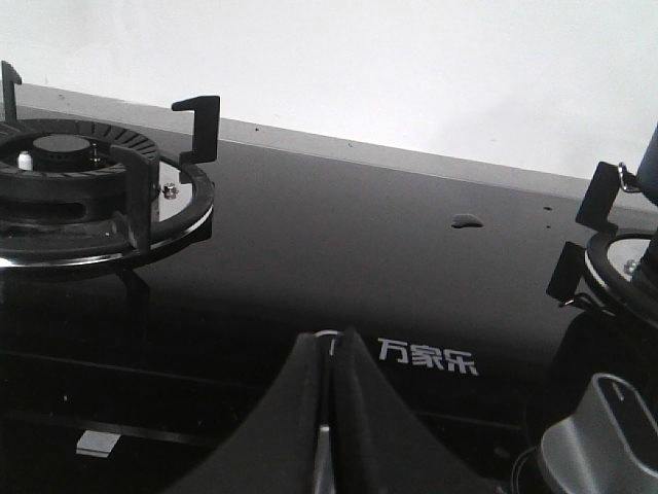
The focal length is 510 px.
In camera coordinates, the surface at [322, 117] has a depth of 558 millimeters.
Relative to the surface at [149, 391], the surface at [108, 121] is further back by 295 millimeters.
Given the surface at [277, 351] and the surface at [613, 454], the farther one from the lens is the surface at [277, 351].
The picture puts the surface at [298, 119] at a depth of 560 millimeters.
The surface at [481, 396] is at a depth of 223 millimeters.
